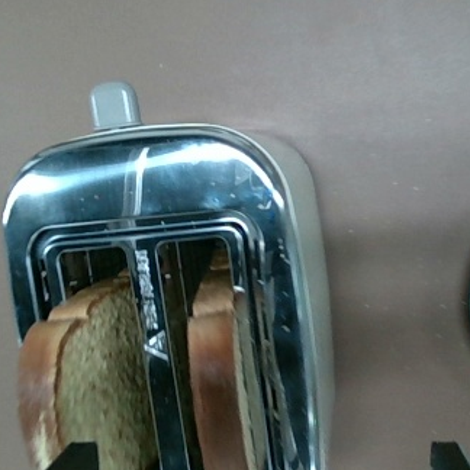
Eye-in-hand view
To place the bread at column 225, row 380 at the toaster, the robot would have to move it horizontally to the left in the image.
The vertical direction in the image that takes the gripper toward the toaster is up.
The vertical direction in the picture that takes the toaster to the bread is down.
